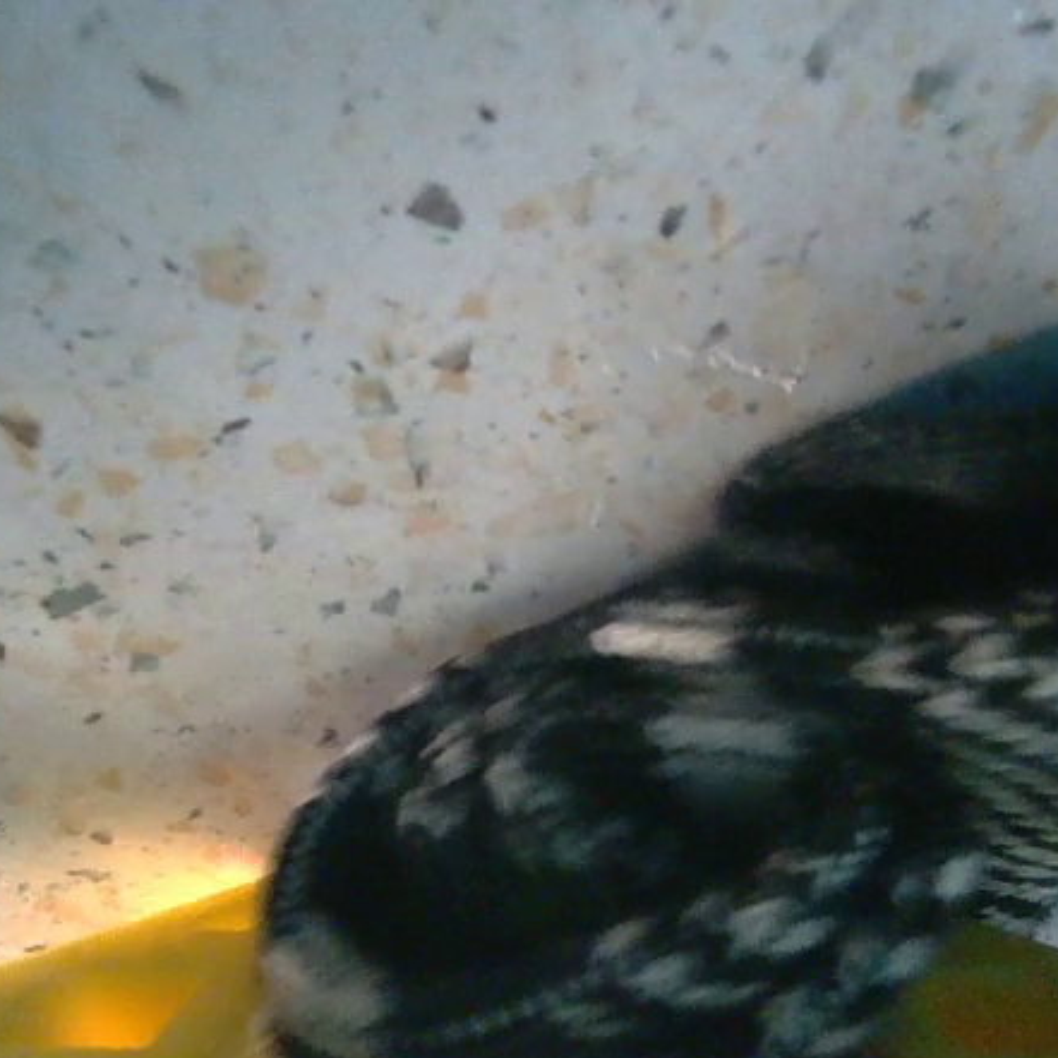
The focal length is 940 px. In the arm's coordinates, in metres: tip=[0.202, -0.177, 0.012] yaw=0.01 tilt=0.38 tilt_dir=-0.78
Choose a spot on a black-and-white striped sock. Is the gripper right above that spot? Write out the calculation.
Black-and-white striped sock: pixel (687, 838)
Where the gripper would land: (539, 864)
Offset right in the picture ~ 0.005 m
Offset up in the picture ~ 0.032 m
Picture right, in the arm's axes = (cos(yaw), sin(yaw)) = (cos(0.01), sin(0.01)) = (1.000, 0.010)
Picture up, in the arm's axes = (-sin(yaw), cos(yaw)) = (-0.010, 1.000)
Move = offset right * picture right + offset up * picture up = 0.005 * (1.000, 0.010) + 0.032 * (-0.010, 1.000) = (0.005, 0.032) m
Goal = tip + move = (0.202, -0.177) + (0.005, 0.032) = (0.207, -0.145) m
Length of the move = sqrt(0.005**2 + 0.032**2) = 0.032 m
Lined up (within 0.02 m)? 0.032 >= 0.02, so no
